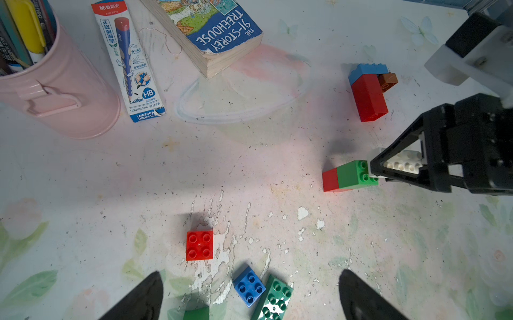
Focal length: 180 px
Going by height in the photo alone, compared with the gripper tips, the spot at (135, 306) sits lower.
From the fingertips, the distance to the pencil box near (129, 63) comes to 322 mm.
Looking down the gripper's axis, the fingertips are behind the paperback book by 300 mm.
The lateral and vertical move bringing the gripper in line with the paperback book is 47 mm left and 148 mm up.
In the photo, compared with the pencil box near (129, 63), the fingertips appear lower.
